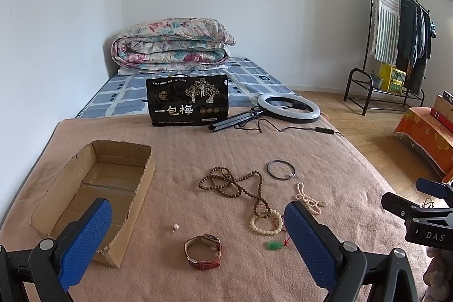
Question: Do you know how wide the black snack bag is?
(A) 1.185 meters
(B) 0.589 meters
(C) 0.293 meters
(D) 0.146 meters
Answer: D

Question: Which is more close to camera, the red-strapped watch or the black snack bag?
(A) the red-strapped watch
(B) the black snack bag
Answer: A

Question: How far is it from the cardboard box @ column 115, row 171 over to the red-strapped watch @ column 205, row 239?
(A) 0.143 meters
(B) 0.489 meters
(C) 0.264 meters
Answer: C

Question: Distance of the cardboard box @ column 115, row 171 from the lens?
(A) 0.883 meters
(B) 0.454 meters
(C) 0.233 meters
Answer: B

